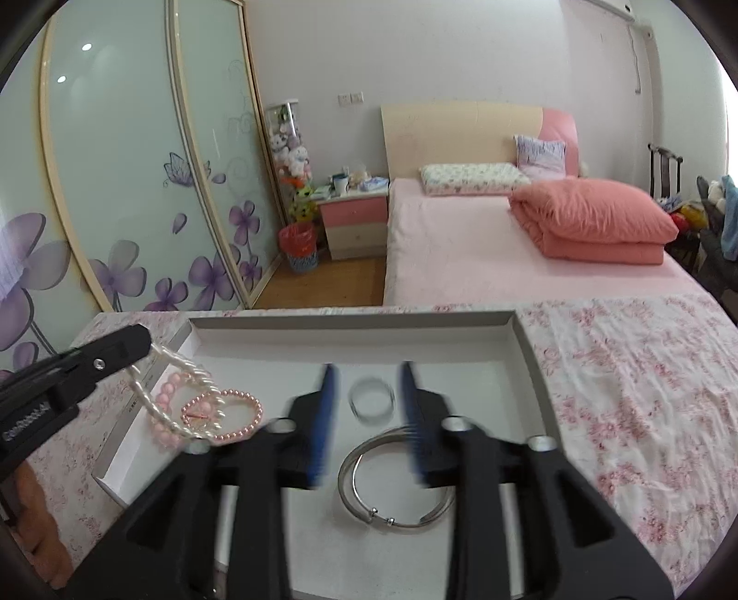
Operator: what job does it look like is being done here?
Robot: it looks like bracelets and other jewelry are being picked up from or placed into a white tray.
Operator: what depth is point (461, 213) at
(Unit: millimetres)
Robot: 1293 mm
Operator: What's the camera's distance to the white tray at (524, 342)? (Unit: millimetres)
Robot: 194 mm
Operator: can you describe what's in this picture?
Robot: a shallow white tray with gray edges sits on a floral cloth, holding beaded bracelets and silver-colored rings or bangles, with black gripper parts in front of it. behind it is a bedroom with a pink bed, a folded pink quilt, a pink and cream nightstand, and sliding wardrobe doors decorated with purple flowers.
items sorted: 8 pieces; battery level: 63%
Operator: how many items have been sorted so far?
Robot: 8 pieces
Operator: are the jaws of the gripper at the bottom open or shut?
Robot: they're open, with a clear gap between the two fingers.
